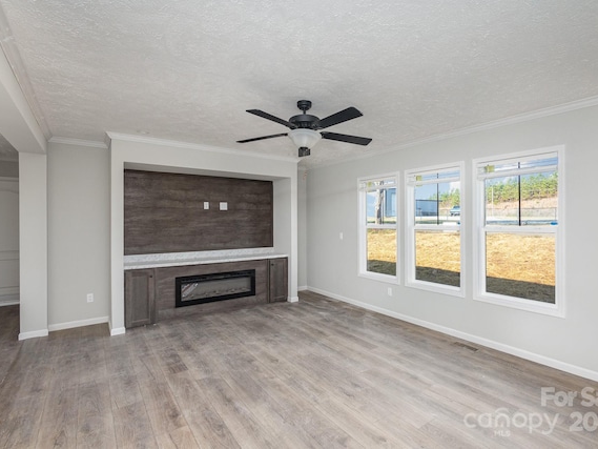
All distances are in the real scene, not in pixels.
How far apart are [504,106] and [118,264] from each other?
4866mm

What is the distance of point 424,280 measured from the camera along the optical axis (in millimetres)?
4595

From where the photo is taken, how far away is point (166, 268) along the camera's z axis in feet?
15.9

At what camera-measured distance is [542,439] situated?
84.2 inches

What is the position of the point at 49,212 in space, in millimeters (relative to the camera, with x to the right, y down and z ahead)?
(-3340, -156, 4508)

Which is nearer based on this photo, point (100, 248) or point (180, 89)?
point (180, 89)

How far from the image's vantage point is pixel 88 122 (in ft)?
12.3

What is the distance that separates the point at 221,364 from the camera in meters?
3.38

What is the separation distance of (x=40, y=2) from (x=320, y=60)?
1.59 metres

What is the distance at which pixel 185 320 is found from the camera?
4.89 metres

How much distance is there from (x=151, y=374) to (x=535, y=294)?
4066mm

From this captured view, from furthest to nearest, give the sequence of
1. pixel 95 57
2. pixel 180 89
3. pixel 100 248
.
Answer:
pixel 100 248, pixel 180 89, pixel 95 57

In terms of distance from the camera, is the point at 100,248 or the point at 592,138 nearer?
the point at 592,138

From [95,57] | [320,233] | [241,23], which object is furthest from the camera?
[320,233]

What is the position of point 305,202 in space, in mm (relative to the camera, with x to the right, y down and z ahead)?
(144, -469, 6879)

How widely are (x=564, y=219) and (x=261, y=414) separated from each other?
3345 mm

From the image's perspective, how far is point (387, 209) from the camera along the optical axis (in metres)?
5.19

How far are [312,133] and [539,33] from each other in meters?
1.71

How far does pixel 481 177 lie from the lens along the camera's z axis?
3800 millimetres

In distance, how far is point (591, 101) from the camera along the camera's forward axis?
2871 mm

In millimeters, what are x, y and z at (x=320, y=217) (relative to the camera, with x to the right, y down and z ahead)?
(431, -148, 6472)

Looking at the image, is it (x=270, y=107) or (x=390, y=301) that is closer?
(x=270, y=107)

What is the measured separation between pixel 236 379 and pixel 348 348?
1.33 m
